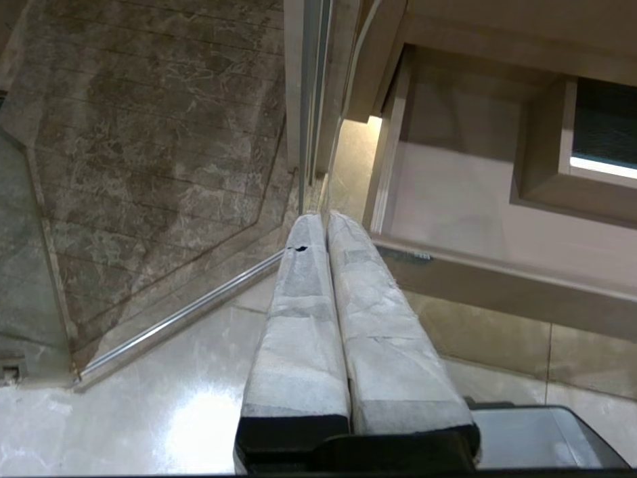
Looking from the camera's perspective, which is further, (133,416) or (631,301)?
(133,416)

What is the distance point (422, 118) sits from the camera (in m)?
0.83

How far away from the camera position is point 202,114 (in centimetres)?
102.7

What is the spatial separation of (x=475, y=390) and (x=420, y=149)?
0.52 metres

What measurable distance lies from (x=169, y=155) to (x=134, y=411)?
0.55m

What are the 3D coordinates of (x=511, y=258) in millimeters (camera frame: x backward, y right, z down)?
(-785, 327, 35)

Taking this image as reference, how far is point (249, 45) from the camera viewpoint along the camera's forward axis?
1094 mm

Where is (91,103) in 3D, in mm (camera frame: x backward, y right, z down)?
(-1004, -533, -318)

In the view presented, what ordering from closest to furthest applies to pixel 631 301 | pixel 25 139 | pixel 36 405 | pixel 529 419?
pixel 631 301, pixel 529 419, pixel 36 405, pixel 25 139

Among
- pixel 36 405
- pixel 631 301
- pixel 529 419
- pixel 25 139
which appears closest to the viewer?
pixel 631 301

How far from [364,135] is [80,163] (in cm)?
65.7

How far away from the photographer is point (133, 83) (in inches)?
40.57

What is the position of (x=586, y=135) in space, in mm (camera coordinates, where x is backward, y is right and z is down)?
(-909, 518, -201)

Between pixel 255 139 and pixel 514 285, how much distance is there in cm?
64.8

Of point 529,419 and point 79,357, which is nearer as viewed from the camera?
point 529,419

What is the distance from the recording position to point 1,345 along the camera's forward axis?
0.64 m

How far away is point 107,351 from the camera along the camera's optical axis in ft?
2.76

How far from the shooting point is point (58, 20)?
1.07m

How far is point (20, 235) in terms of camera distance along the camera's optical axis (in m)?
0.80

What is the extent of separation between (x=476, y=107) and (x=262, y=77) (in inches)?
19.94

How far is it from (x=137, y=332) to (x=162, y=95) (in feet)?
1.82

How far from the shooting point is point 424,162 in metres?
0.81
